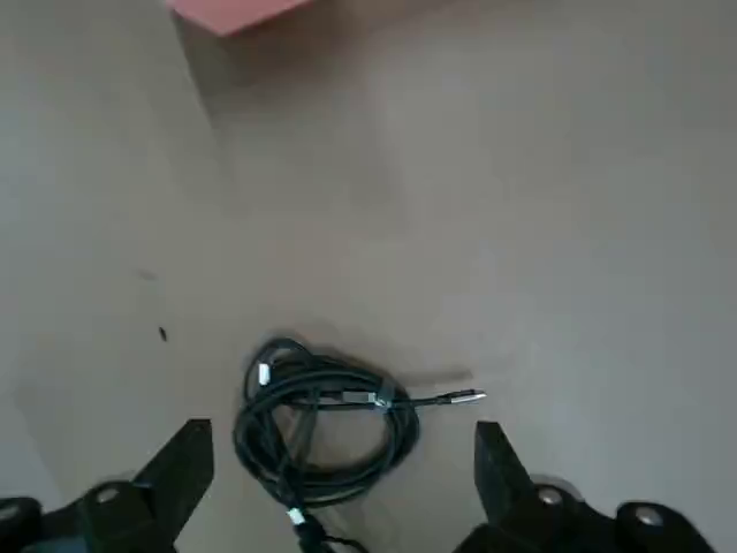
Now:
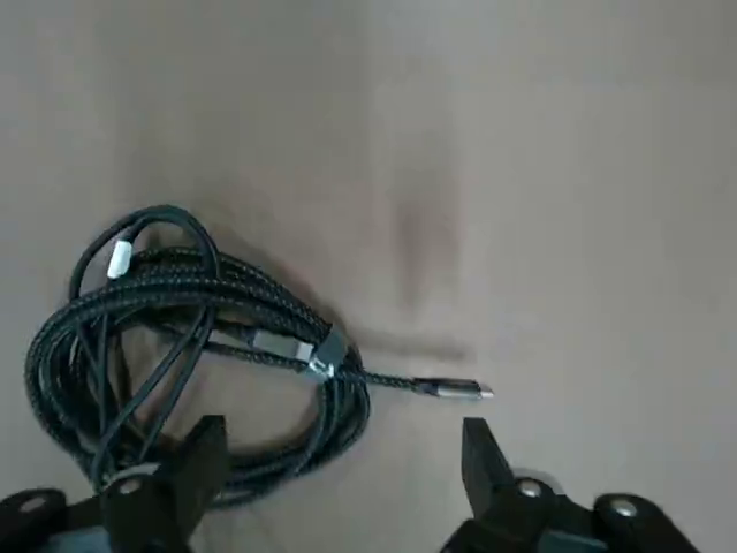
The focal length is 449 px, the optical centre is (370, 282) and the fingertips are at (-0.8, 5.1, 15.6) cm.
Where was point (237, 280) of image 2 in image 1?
[325, 368]
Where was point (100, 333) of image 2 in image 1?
[264, 416]
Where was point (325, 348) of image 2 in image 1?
[382, 392]
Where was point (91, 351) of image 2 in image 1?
[261, 424]
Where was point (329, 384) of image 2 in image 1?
[390, 412]
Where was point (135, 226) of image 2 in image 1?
[266, 353]
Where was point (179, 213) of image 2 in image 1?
[287, 341]
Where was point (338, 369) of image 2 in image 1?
[392, 402]
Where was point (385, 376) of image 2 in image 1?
[421, 399]
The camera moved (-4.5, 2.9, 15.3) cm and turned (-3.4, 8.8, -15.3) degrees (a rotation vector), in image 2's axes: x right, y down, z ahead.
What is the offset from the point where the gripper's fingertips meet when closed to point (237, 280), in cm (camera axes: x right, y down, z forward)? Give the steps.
Same point in image 1: (325, 368)
Lens distortion: small
With the camera's turn undone = (325, 368) rotated by (3.4, -8.8, 15.3) degrees = (237, 319)
Shift in y = 319 − 280 = 39 px
Pixels from centre = 319 − 282 = 37 px
Depth = (focal length × move down − pixels from centre × move ahead) / shift = (449 × 2.9 − 37 × 15.3) / 39 = (1302.1 − 566.1) / 39 = 736 / 39 = 18.9 cm
Right of the camera = (x − centre x) × depth / focal length = (237 − 370) × 18.9 / 449 = -5.6 cm
Down from the camera = (y − centre y) × depth / focal length = (280 − 282) × 18.9 / 449 = -0.1 cm
Offset = (right, down, depth) − fingertips = (-5.6, -0.1, 18.9) − (-0.8, 5.1, 15.6) = (-4.8, -5.2, 3.3) cm
Is that point where the fingertips would close? no
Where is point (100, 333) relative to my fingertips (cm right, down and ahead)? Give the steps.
Same point in image 1: (264, 416)
Lens distortion: small
With the camera's turn undone = (264, 416) rotated by (3.4, -8.8, 15.3) degrees = (161, 351)
Shift in x = 161 − 100 = 61 px
Pixels from centre = 161 − 370 = -209 px
Depth = (focal length × move right − pixels from centre × move ahead) / shift = (449 × (-4.5) − (-209) × 15.3) / 61 = (-2020.5 − (-3197.7)) / 61 = 1177.2 / 61 = 19.3 cm
Right of the camera = (x − centre x) × depth / focal length = (100 − 370) × 19.3 / 449 = -11.6 cm
Down from the camera = (y − centre y) × depth / focal length = (333 − 282) × 19.3 / 449 = 2.2 cm
Offset = (right, down, depth) − fingertips = (-11.6, 2.2, 19.3) − (-0.8, 5.1, 15.6) = (-10.8, -2.9, 3.7) cm
Is that point where the fingertips would close? no
